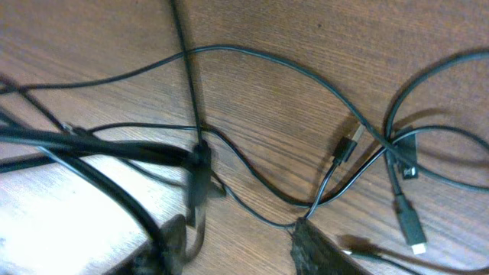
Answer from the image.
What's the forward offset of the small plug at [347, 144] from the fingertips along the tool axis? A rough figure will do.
9 centimeters
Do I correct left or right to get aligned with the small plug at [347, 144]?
Right
